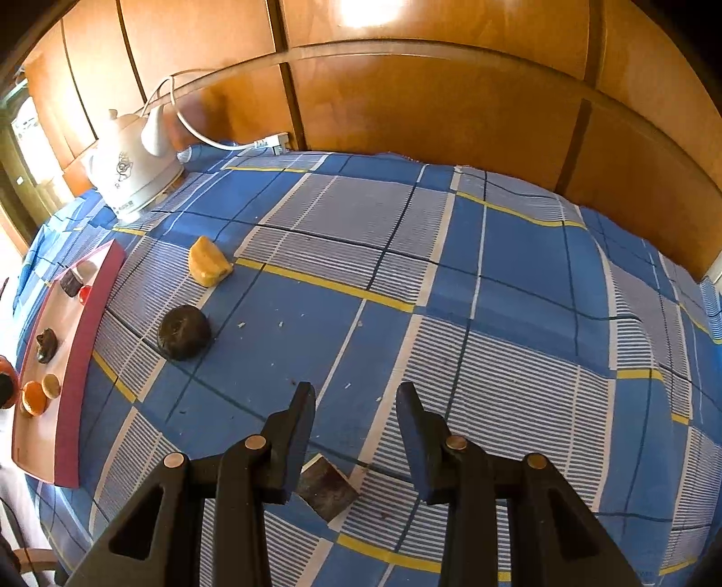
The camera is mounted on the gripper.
Camera-to-surface at column 173, row 119 range (millimeters)? No need to be exact. Tell me briefly. I'd say 360 mm.
Tell me which of the surface at column 185, row 199 and the yellow wedge near column 209, row 262 is more distant from the lens. Tell me briefly. Farther: the surface at column 185, row 199
What's the camera's distance to the surface at column 334, row 122 (millimeters)? No need to be exact. Tell me briefly. Roughly 321 mm.
Estimate depth: the surface at column 249, row 94. I need it in millimeters. No need to be exact. Tell me briefly. 305 mm or so.
